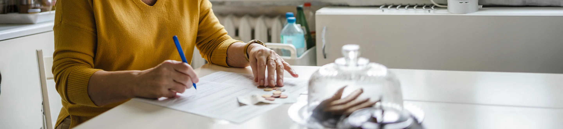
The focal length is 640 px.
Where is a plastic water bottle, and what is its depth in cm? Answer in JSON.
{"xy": [293, 37], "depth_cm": 244.7}
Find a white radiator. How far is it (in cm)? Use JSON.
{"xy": [246, 30], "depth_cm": 274.0}
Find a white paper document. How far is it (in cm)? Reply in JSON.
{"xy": [226, 97], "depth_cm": 136.8}
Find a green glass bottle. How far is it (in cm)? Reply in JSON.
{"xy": [304, 26], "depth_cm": 256.0}
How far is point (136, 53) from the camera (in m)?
1.608
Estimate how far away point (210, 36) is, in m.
1.805
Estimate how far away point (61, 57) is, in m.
1.455
